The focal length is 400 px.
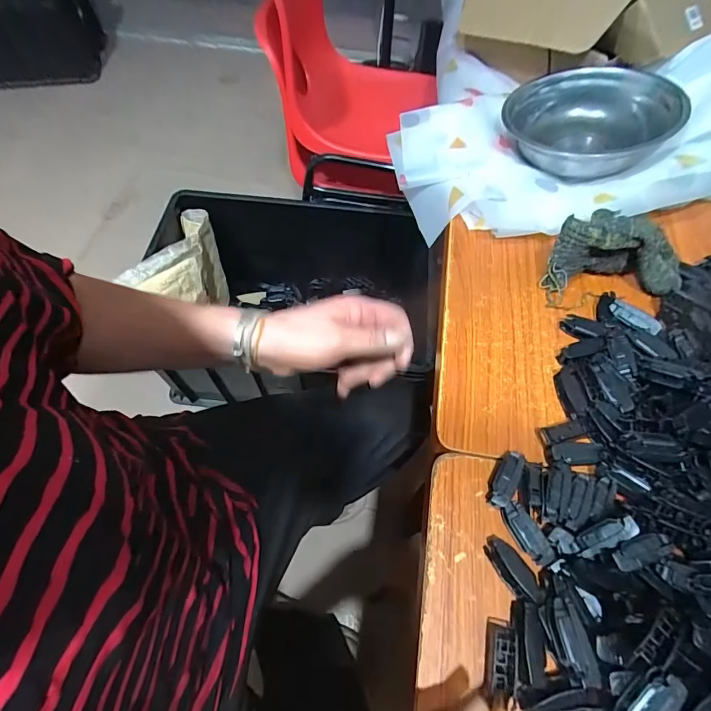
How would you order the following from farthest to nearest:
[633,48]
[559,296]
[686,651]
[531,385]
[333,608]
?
[333,608]
[633,48]
[559,296]
[531,385]
[686,651]

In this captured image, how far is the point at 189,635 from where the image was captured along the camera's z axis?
0.331 m

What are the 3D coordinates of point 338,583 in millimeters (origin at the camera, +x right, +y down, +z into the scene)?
(-35, 458, 810)

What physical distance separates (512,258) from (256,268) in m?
0.655

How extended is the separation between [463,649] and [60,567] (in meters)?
0.265

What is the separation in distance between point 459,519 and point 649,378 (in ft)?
0.703

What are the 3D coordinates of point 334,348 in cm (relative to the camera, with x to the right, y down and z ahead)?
(-1.7, -0.6, 32.5)

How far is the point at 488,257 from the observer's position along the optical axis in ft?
1.545

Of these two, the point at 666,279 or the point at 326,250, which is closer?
the point at 666,279

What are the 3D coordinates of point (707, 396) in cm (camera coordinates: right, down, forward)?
(30.3, 3.5, 34.7)

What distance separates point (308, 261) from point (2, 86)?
1.425 metres

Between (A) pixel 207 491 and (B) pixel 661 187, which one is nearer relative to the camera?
(A) pixel 207 491

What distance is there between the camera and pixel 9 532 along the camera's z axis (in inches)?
12.24

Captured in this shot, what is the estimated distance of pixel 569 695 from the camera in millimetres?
267

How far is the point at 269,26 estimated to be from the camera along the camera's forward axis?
716 millimetres

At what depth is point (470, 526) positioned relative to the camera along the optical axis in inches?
13.01

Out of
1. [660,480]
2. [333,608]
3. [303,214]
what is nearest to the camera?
[660,480]

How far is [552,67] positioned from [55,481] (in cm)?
74.1

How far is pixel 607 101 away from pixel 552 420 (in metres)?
0.453

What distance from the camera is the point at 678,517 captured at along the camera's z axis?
0.301 meters

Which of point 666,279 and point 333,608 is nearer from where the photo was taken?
point 666,279

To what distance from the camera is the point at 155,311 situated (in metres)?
0.340

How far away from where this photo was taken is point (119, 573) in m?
0.227
